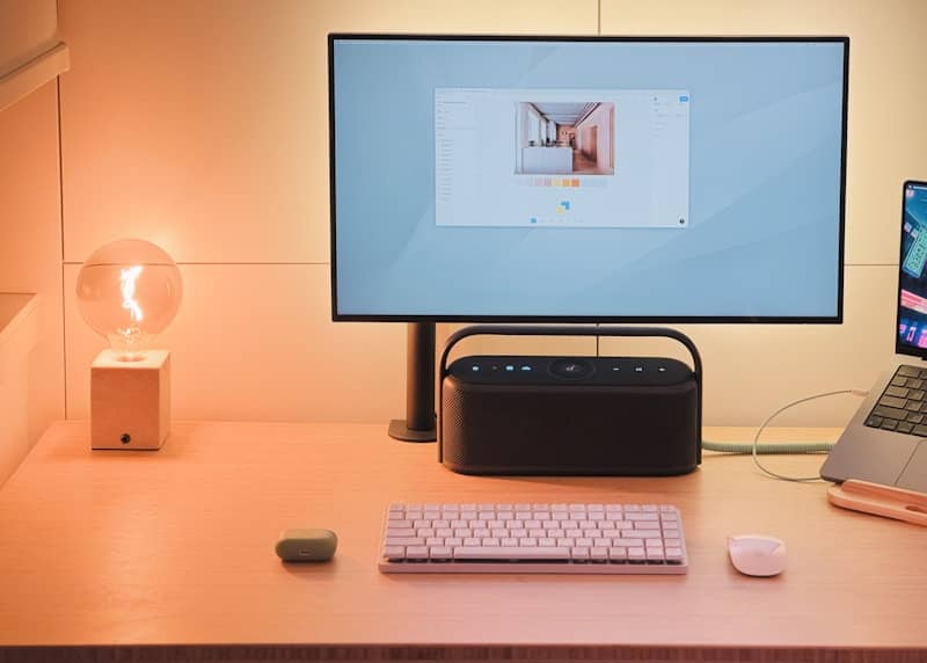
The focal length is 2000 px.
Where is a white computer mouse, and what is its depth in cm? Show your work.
Pixel: (757, 554)
Endpoints: (728, 548), (785, 561)
Apparent size = √((785 - 728)² + (561 - 548)²) = 58 px
Physical size ≈ 5.8 cm
Depth = focal length × physical size / apparent size = 2000 × 5.8 / 58 = 200.0 cm
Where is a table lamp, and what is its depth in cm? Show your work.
Pixel: (129, 328)
Endpoints: (129, 240), (129, 446)
Apparent size = 446 - 240 = 206 px
Physical size ≈ 25.1 cm
Depth = focal length × physical size / apparent size = 2000 × 25.1 / 206 = 243.7 cm
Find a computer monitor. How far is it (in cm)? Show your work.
Pixel: (588, 177)
Endpoints: (333, 177), (842, 177)
Apparent size = 842 - 333 = 509 px
Physical size ≈ 60.0 cm
Depth = focal length × physical size / apparent size = 2000 × 60.0 / 509 = 235.8 cm
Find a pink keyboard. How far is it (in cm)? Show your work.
Pixel: (532, 539)
Endpoints: (384, 539), (685, 541)
Apparent size = √((685 - 384)² + (541 - 539)²) = 301 px
Physical size ≈ 30.9 cm
Depth = focal length × physical size / apparent size = 2000 × 30.9 / 301 = 205.3 cm
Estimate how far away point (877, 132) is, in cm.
253.1
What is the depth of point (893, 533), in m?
2.124
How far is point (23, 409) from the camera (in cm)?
255.3
